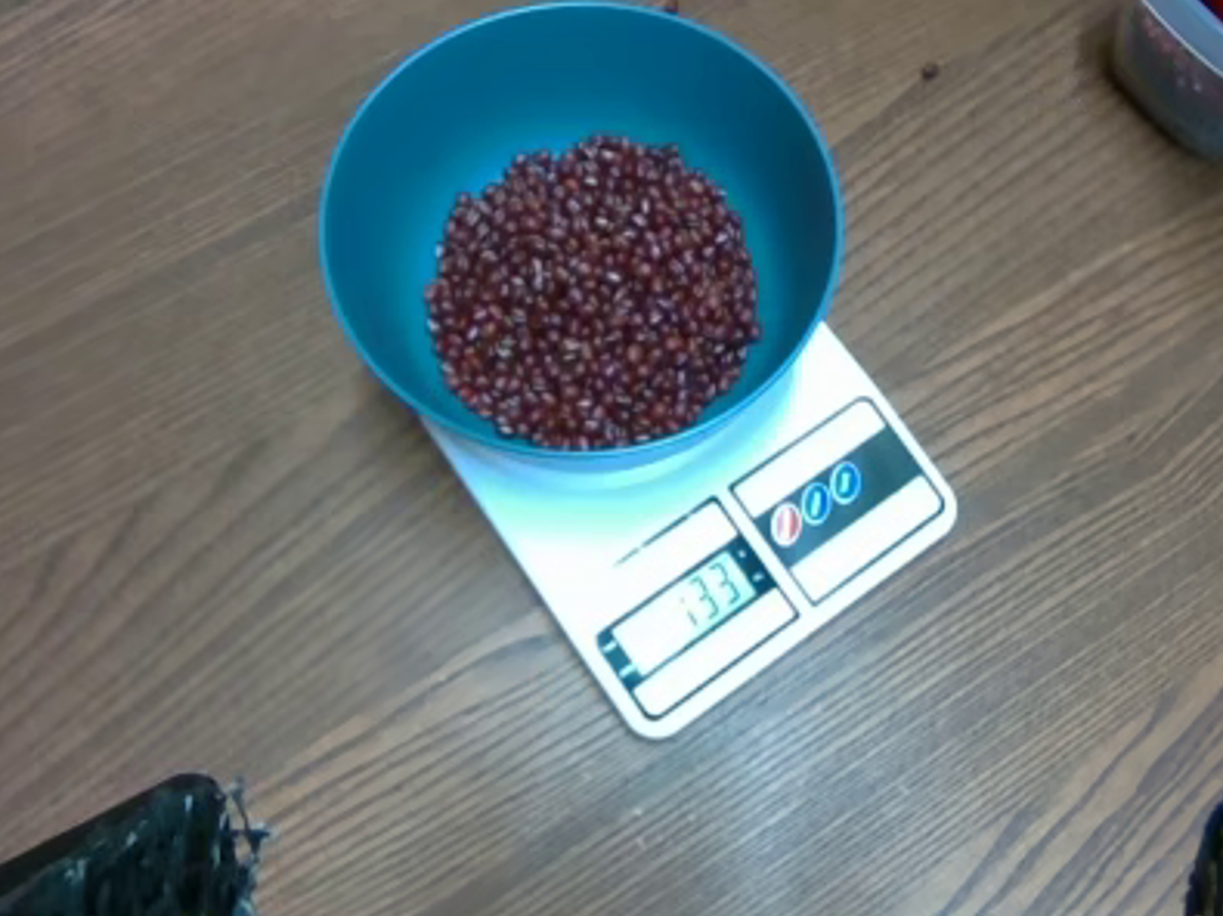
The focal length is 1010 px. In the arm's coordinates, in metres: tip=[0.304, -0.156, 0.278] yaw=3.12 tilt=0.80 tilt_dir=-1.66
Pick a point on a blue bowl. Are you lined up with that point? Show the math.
Blue bowl: at (546, 75)
Spot straight below the gripper: (672, 836)
Error right in the picture ≈ -0.055 m
Error up in the picture ≈ 0.261 m
Picture right, in the arm's axes = (cos(yaw), sin(yaw)) = (cos(3.12), sin(3.12)) = (-1.000, 0.022)
Picture up, in the arm's axes = (-sin(yaw), cos(yaw)) = (-0.022, -1.000)
Move = error right * picture right + error up * picture up = -0.055 * (-1.000, 0.022) + 0.261 * (-0.022, -1.000) = (0.049, -0.262) m
Target = tip + move = (0.304, -0.156) + (0.049, -0.262) = (0.353, -0.418) m
Distance to move = sqrt(0.049^2 + (-0.262)^2) = 0.267 m
Lined up (within 0.02 m)? 0.267 >= 0.02, so no
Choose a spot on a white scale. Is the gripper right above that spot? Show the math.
White scale: at (698, 555)
Spot straight below the gripper: (672, 836)
Error right in the picture ≈ 0.007 m
Error up in the picture ≈ 0.099 m
Picture right, in the arm's axes = (cos(yaw), sin(yaw)) = (cos(3.12), sin(3.12)) = (-1.000, 0.022)
Picture up, in the arm's axes = (-sin(yaw), cos(yaw)) = (-0.022, -1.000)
Move = error right * picture right + error up * picture up = 0.007 * (-1.000, 0.022) + 0.099 * (-0.022, -1.000) = (-0.009, -0.099) m
Target = tip + move = (0.304, -0.156) + (-0.009, -0.099) = (0.295, -0.255) m
Distance to move = sqrt((-0.009)^2 + (-0.099)^2) = 0.099 m
Lined up (within 0.02 m)? 0.099 >= 0.02, so no
